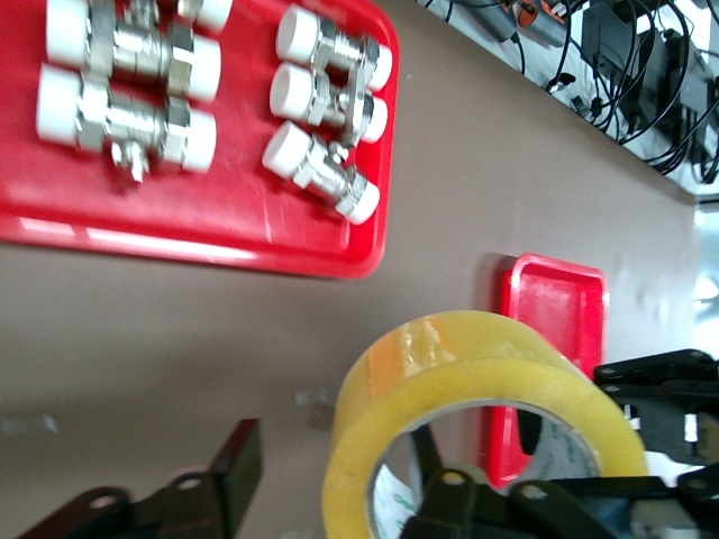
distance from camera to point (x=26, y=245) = 11.1 inches
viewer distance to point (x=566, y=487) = 6.9 inches
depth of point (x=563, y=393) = 6.2 inches
